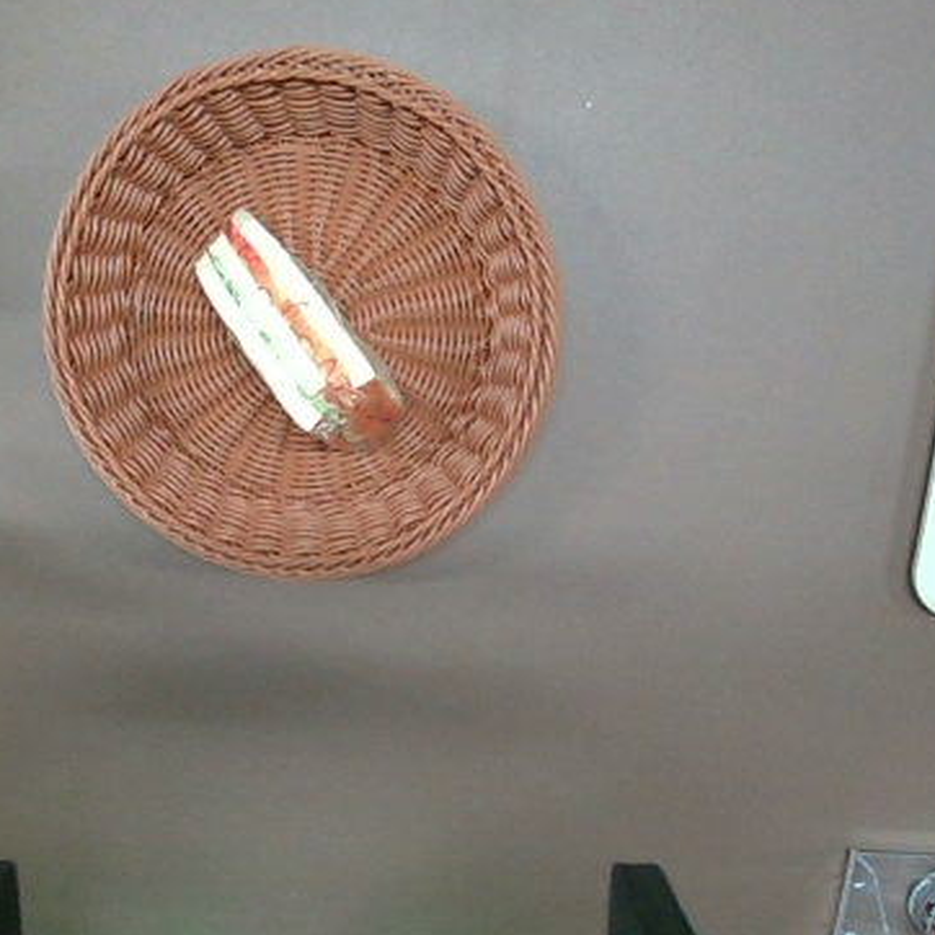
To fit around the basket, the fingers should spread 0.290 m.
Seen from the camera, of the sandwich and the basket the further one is the basket.
